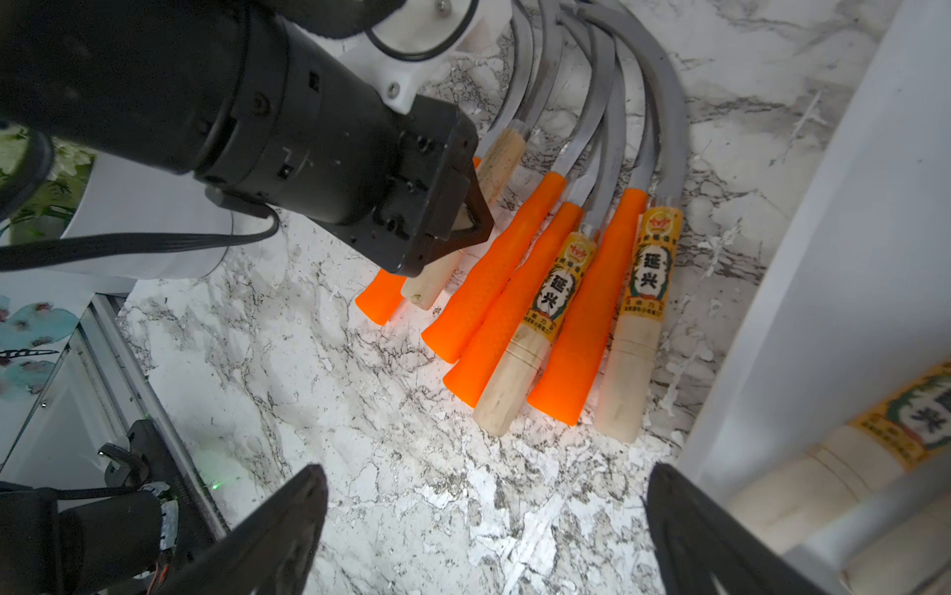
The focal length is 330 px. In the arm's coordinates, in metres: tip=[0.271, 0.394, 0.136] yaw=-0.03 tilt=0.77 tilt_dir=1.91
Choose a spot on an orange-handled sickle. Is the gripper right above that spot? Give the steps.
Orange-handled sickle: pixel (467, 379)
Where the gripper would land: (546, 430)
Error right in the image ≈ -0.048 m
Error up in the image ≈ 0.030 m
Image right, in the arm's axes = (cos(yaw), sin(yaw)) = (cos(-0.03), sin(-0.03)) = (1.000, -0.030)
Image up, in the arm's axes = (-sin(yaw), cos(yaw)) = (0.030, 1.000)
Move = error right × image right + error up × image up = -0.048 × (1.000, -0.030) + 0.030 × (0.030, 1.000) = (-0.047, 0.031) m
Goal = tip + move = (0.271, 0.394) + (-0.047, 0.031) = (0.224, 0.425) m
Length of the move = √((-0.047)² + 0.031²) = 0.056 m
Lined up (within 0.02 m)? 0.056 ≥ 0.02, so no
